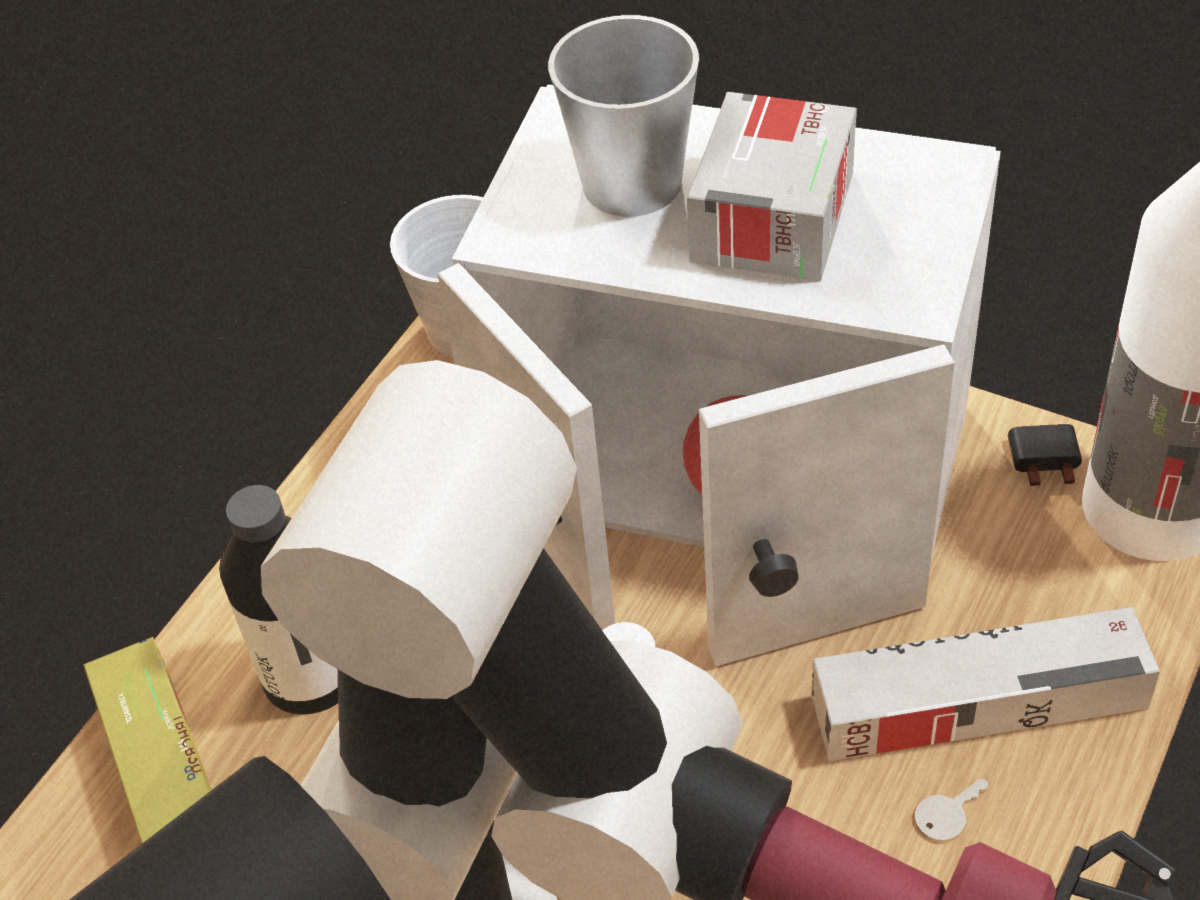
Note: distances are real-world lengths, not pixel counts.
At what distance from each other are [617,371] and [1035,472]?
291mm

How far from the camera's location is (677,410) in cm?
120.5

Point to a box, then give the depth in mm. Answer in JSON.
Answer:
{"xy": [983, 683], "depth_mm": 1008}

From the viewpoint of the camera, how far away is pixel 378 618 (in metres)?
0.622

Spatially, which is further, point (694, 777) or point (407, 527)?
point (694, 777)

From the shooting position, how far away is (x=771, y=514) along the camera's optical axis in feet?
3.206

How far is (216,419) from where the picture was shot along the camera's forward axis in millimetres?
2460

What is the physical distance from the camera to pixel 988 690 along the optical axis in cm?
100.5

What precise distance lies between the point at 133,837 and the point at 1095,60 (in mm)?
2266

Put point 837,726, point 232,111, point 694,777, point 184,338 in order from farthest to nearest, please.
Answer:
point 232,111 → point 184,338 → point 837,726 → point 694,777

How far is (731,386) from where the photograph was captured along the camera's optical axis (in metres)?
1.216

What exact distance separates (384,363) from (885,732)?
460 millimetres

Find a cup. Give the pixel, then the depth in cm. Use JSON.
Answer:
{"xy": [627, 138], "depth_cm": 96.1}

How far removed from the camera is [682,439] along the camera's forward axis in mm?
1188

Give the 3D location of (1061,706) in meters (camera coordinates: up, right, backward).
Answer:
(-0.147, 0.265, -1.019)

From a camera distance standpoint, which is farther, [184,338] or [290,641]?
[184,338]

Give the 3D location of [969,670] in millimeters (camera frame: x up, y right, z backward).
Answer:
(-126, 211, -1015)

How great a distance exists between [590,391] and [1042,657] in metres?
0.367

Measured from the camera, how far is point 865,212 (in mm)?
1004
